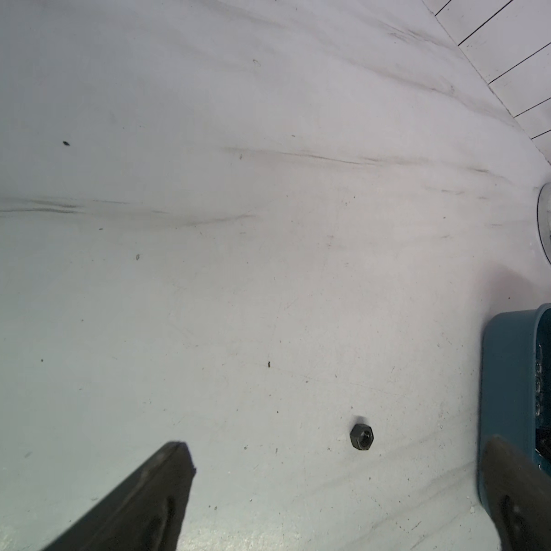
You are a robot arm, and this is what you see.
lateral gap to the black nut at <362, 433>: 36 millimeters to the right
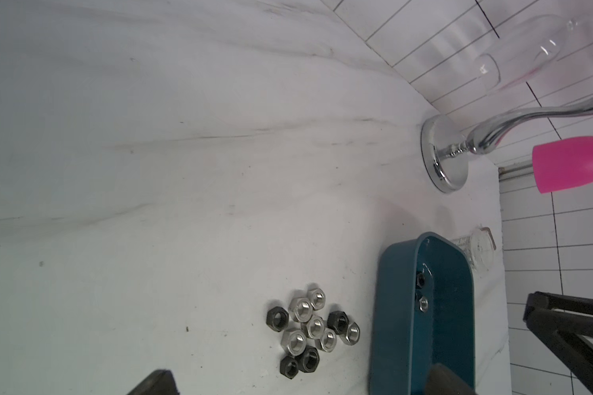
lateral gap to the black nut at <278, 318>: 12 millimeters to the left
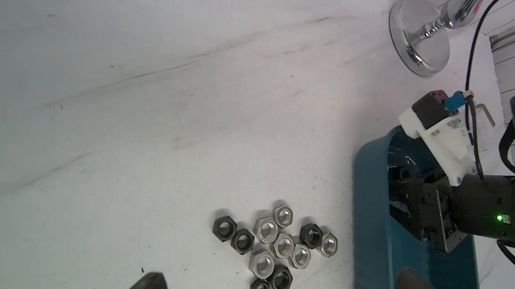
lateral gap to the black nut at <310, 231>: 48 millimeters to the right
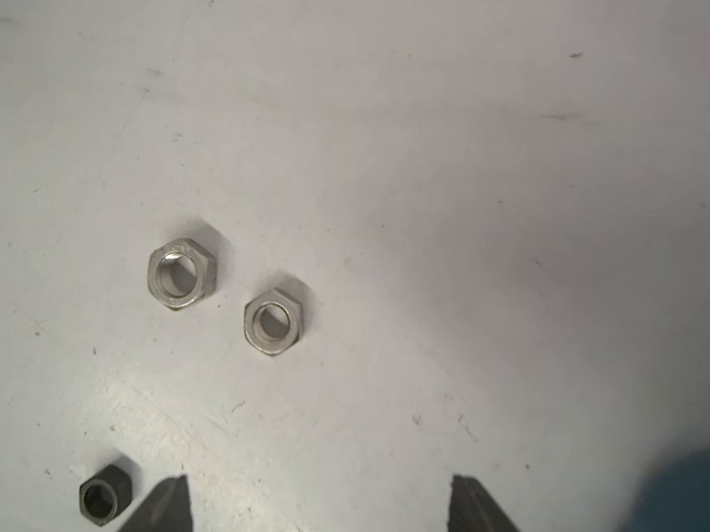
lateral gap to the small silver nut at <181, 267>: 59 millimeters to the left
